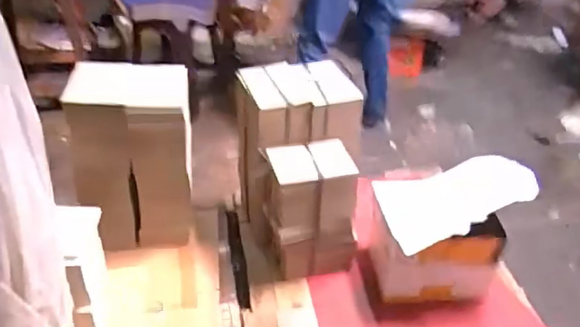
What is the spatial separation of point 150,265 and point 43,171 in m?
1.24

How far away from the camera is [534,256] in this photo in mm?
2227

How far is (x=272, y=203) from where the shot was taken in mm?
1495

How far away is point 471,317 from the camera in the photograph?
1.50 m

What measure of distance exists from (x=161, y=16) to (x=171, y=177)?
95.4 cm

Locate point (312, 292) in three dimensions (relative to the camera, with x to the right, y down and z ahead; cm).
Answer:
(6.7, 38.5, 166.7)

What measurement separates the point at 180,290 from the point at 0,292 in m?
1.26

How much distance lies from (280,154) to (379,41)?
0.91 metres

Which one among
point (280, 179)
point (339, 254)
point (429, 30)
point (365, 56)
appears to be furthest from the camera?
point (429, 30)

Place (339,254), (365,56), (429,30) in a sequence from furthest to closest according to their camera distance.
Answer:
(429,30), (365,56), (339,254)

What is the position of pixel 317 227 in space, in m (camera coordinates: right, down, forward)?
(0.074, 0.172, 1.504)

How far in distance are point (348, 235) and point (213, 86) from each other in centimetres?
150.5

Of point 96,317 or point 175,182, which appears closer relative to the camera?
point 96,317

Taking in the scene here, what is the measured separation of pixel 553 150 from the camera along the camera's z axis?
8.407 feet

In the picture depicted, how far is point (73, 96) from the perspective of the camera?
1.34 meters

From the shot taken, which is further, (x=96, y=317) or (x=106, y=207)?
(x=106, y=207)

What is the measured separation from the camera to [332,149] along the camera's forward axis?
4.842ft

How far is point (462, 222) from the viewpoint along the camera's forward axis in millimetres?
1379

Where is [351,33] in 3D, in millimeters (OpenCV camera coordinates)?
(250, -526, 2250)

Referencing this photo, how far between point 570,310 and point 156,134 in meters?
1.93

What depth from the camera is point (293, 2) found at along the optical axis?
271.9cm

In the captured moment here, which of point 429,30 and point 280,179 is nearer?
point 280,179

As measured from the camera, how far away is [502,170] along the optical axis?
148.4 cm
